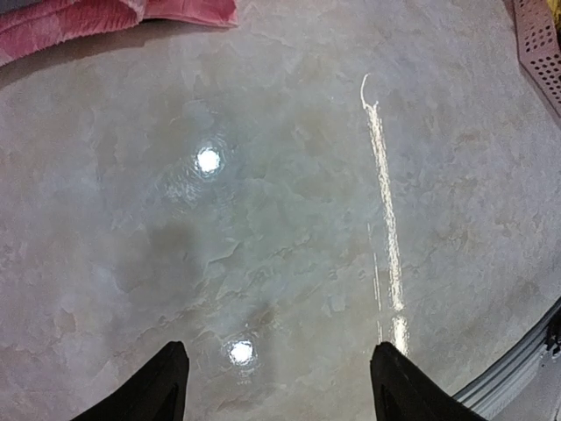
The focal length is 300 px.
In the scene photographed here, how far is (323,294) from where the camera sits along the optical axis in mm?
234

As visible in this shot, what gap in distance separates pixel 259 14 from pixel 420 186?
0.21m

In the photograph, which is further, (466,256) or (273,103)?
(466,256)

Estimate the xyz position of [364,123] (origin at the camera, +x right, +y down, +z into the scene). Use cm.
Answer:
(7.4, -7.2, 24.4)

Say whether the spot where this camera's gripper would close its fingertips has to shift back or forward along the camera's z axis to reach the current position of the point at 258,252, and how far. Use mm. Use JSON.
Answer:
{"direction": "forward", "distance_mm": 126}

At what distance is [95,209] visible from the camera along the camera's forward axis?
18.4 centimetres

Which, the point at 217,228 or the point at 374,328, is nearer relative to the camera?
the point at 217,228

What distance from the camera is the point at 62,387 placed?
170 mm

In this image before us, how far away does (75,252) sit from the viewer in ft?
0.59

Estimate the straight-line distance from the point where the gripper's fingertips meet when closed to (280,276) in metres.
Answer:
0.13

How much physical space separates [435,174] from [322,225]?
0.14 m

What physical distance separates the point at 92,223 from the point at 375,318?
0.25 m

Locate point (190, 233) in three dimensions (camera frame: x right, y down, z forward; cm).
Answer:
(-6.2, 2.0, 20.4)

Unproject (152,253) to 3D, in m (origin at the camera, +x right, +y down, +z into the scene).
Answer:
(-0.089, 0.034, 0.196)

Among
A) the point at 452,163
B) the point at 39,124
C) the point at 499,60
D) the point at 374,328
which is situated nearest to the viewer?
the point at 39,124

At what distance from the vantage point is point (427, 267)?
0.27 m

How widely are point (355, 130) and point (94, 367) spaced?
29.1cm

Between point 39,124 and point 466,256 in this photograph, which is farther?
point 466,256

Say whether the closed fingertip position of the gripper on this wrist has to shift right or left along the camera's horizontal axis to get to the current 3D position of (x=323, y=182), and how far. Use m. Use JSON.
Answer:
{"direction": "right", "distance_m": 0.035}

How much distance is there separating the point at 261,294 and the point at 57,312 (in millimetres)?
162

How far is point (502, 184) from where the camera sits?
0.31 m

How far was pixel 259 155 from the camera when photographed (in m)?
0.22

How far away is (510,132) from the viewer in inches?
12.50

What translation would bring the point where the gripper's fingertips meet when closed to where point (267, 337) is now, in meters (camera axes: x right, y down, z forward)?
(-0.009, 0.051, 0.128)

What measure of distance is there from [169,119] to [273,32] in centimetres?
11.3

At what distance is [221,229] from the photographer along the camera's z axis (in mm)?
210

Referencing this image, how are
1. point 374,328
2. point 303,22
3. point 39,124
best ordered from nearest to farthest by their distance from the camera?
point 39,124 → point 303,22 → point 374,328
